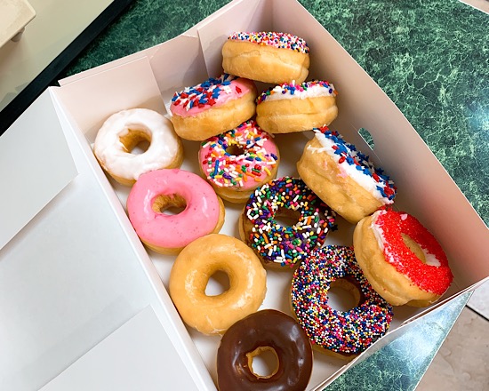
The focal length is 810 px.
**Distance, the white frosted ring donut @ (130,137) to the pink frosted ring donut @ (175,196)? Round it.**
Around 7 centimeters.

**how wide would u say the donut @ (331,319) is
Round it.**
Around 10 centimeters.

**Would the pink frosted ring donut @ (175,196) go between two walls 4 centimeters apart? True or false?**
False.

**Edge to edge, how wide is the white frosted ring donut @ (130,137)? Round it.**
Around 8 centimeters.

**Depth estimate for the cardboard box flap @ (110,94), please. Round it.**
Around 75 centimeters.

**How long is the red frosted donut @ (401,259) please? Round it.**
Around 9 centimeters.

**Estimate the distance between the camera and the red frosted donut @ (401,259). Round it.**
Around 67 centimeters.

